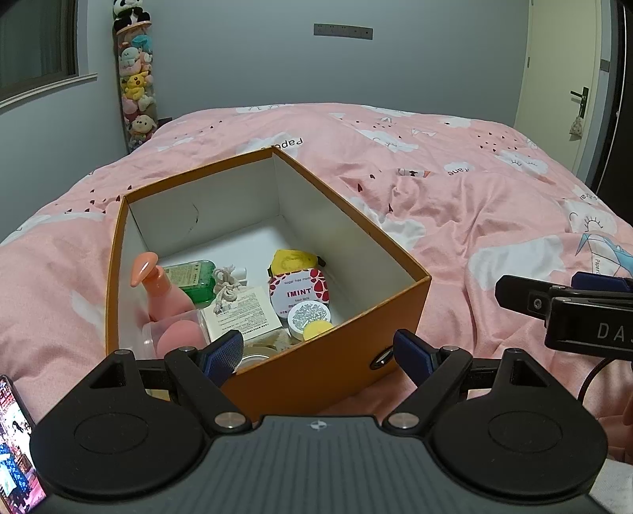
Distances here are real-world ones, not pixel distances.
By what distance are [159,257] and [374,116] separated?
3.333ft

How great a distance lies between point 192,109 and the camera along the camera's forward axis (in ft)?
5.98

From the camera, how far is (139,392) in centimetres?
6.3

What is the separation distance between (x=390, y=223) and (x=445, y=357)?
381 millimetres

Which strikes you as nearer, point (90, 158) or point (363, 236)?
point (363, 236)

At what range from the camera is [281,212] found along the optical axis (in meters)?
0.44

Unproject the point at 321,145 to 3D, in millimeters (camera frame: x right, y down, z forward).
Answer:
(8, -269, 638)

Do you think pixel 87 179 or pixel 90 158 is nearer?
pixel 87 179

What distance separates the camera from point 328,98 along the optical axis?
1.92 metres

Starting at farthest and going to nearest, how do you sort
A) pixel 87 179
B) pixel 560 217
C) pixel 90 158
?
1. pixel 90 158
2. pixel 87 179
3. pixel 560 217

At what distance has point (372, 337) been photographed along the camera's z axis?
0.18 meters

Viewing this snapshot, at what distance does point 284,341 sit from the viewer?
26.6 cm

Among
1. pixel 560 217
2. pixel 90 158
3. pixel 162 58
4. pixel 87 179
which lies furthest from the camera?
pixel 162 58

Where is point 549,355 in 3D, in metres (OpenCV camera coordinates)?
(0.209, 0.082, 0.196)

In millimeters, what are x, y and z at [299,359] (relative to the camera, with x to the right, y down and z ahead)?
(-10, 53, 159)

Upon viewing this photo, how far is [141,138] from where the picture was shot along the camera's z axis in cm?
170.6

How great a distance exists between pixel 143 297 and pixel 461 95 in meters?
2.57

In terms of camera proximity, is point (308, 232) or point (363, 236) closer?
point (363, 236)

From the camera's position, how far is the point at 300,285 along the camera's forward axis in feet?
0.96

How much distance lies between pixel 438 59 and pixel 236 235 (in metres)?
2.28

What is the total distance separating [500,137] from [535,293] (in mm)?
1147

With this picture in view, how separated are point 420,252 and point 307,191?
0.18 metres

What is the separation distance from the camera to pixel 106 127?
1434mm
